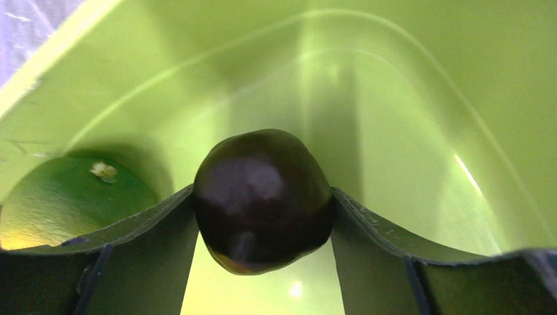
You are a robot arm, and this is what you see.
Q1. Put a dot at the midpoint of the green-yellow fruit located at (66, 200) and the dark maroon fruit located at (265, 211): is the dark maroon fruit located at (265, 211) to the dot's left or right?
A1. right

Q2. To wedge a folded napkin into the gap between the dark maroon fruit located at (265, 211) and the green-yellow fruit located at (66, 200), which side of the dark maroon fruit located at (265, 211) should it go against, from the camera's view: left or right?
A2. left

